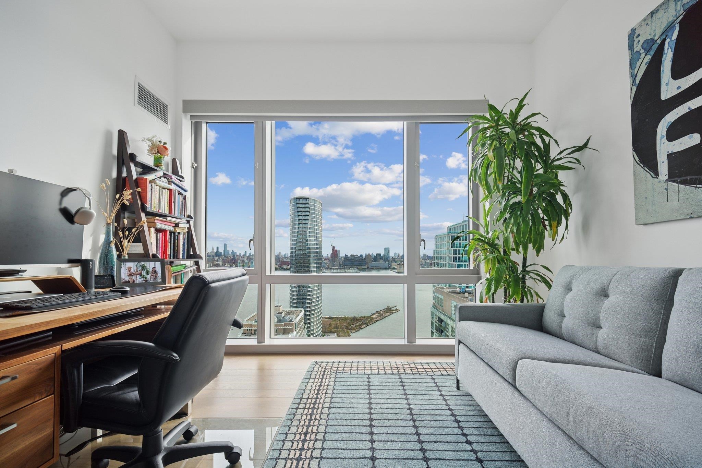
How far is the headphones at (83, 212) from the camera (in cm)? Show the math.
Endpoints: (79, 187), (79, 224)
Real span ~ 19.7 cm
Span in pixels = 224 - 187 = 37 px
Focal length ~ 470 px
Distance from the camera = focal length * real span / span in pixels = 470 * 19.7 / 37 = 250.2 cm
